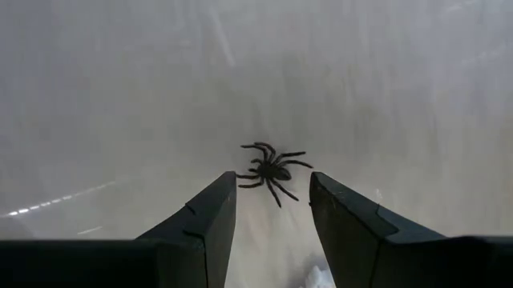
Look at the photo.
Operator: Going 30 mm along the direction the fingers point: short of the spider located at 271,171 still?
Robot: no
